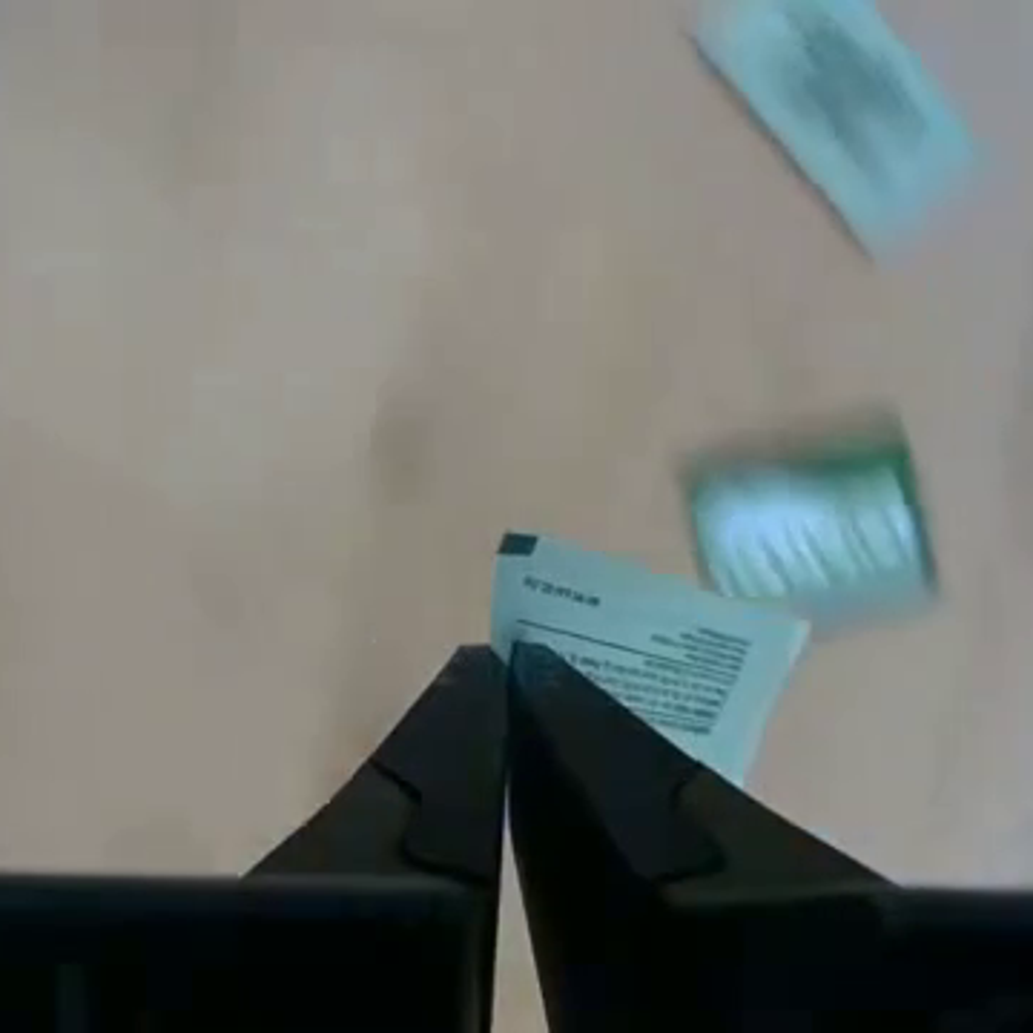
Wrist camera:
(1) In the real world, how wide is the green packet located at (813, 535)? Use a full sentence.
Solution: A gripper closing on the green packet located at (813, 535) needs an opening of about 0.05 metres.
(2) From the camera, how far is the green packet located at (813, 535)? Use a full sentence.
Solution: In this image, the depth of the green packet located at (813, 535) is roughly 0.21 metres.
